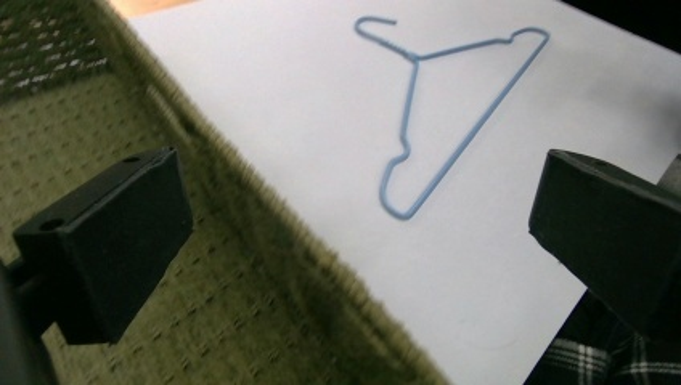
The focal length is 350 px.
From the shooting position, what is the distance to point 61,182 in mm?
250

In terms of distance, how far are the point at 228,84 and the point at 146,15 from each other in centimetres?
15.6

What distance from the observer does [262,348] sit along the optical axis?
0.200 metres

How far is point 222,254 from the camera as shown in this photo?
0.762 feet

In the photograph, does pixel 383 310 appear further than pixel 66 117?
No

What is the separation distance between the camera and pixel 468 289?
0.240 metres

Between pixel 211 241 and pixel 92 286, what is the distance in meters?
0.187

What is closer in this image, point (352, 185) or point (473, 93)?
point (352, 185)

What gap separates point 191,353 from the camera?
195 mm

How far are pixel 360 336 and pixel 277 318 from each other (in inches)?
4.39

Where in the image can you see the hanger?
(448,121)

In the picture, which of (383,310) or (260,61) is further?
(260,61)

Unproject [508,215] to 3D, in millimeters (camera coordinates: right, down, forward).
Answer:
(137, 19, 284)

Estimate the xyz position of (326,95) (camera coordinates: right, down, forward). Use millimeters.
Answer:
(-14, -96, 345)

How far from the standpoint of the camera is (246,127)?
1.001ft

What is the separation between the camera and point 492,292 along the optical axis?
0.241 m

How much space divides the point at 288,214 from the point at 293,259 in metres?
0.025

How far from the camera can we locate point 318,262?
113mm
